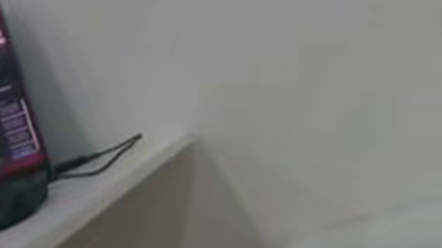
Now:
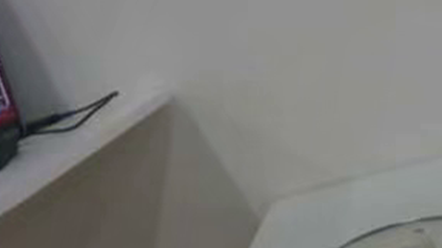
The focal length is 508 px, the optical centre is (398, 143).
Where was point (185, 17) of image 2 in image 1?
[208, 62]
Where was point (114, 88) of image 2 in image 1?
[138, 131]
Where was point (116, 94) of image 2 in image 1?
[139, 137]
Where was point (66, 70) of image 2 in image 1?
[94, 113]
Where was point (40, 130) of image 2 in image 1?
[68, 173]
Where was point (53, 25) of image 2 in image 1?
[82, 71]
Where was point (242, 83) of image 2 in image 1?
[262, 125]
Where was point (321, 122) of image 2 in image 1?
[339, 161]
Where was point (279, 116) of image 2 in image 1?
[298, 156]
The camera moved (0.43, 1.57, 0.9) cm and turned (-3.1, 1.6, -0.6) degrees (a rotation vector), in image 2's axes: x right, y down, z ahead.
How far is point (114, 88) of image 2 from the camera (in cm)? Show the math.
Same point in image 1: (138, 131)
Lens distortion: small
With the camera's turn undone = (138, 131) rotated by (3.1, -1.6, 0.6) degrees = (119, 100)
Shift in y = 100 - 88 = 12 px
Pixels from centre = 100 - 143 = -43 px
Depth = (focal length × move down - pixels from centre × move ahead) / shift = (508 × 1.57 - (-43) × 0.9) / 12 = (797.56 - (-38.7)) / 12 = 836.26 / 12 = 69.7 cm
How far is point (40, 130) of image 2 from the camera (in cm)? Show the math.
Same point in image 1: (68, 173)
Lens distortion: small
With the camera's turn undone = (68, 173) rotated by (3.1, -1.6, 0.6) degrees = (48, 142)
Shift in y = 142 - 130 = 12 px
Pixels from centre = 142 - 143 = -1 px
Depth = (focal length × move down - pixels from centre × move ahead) / shift = (508 × 1.57 - (-1) × 0.9) / 12 = (797.56 - (-0.9)) / 12 = 798.46 / 12 = 66.5 cm
